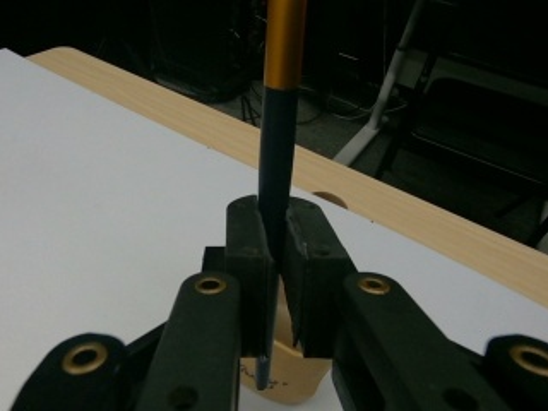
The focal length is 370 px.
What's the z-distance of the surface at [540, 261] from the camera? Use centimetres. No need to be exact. 40 centimetres
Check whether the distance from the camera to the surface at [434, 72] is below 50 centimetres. no
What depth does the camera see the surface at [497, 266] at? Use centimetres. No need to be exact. 39 centimetres
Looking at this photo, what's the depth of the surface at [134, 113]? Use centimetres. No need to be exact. 46 centimetres
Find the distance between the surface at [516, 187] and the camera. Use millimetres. 893 millimetres
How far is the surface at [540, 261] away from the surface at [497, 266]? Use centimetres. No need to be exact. 5 centimetres
